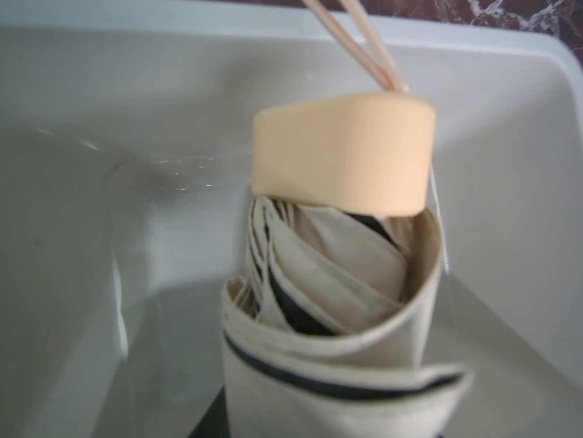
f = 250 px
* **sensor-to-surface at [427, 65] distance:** 12 cm
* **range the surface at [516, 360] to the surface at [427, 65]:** 19 cm
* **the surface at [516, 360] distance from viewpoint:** 16 cm
